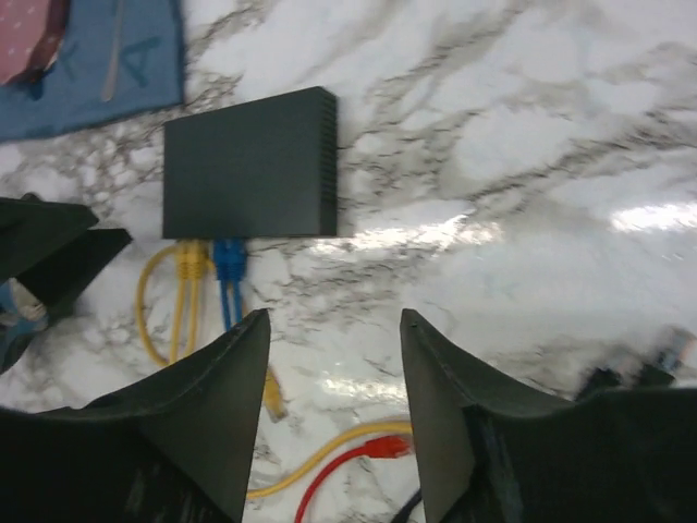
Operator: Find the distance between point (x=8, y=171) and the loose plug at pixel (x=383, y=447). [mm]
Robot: 580 millimetres.
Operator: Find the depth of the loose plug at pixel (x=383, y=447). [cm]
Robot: 28.1 centimetres.
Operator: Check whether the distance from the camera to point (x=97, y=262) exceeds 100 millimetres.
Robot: Yes.
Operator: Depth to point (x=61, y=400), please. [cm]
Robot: 48.7 centimetres.
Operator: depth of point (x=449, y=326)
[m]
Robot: 0.266 metres.
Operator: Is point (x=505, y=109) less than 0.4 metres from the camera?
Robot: Yes.
